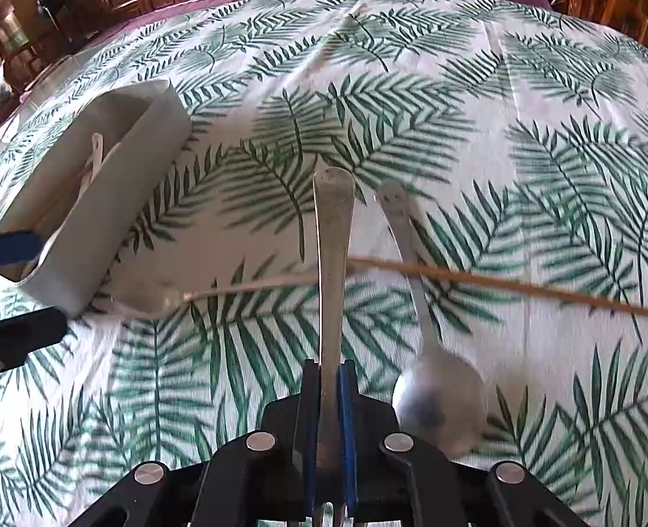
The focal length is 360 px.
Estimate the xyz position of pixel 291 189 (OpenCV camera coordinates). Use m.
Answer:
(-0.021, -0.048, 0.231)

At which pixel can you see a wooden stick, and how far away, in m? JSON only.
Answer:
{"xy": [505, 284], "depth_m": 0.172}

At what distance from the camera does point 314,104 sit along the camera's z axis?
0.912 feet

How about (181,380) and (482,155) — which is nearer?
(181,380)

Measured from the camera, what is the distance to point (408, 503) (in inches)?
2.51

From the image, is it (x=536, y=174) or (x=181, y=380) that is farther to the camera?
(x=536, y=174)

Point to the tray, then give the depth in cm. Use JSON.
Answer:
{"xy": [121, 217], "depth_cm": 22.9}

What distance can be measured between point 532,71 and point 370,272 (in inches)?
11.13

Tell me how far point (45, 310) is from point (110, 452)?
0.322 ft

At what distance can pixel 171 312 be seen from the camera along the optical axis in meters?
0.197

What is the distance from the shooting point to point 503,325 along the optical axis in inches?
6.34

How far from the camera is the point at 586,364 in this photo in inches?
5.55

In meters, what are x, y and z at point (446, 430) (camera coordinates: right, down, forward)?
(0.054, 0.073, 0.139)

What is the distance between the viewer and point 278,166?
9.63 inches

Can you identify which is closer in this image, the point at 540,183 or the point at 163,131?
the point at 540,183

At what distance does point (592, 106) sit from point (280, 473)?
369 mm

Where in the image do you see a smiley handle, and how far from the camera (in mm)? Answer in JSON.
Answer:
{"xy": [438, 398], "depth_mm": 145}

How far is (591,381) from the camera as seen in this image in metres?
0.136

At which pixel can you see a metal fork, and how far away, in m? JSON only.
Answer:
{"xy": [332, 252], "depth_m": 0.153}

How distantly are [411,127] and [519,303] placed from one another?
15.0 centimetres

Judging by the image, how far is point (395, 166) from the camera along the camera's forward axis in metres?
0.227

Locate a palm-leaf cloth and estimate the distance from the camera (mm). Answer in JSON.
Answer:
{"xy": [593, 170], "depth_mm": 202}
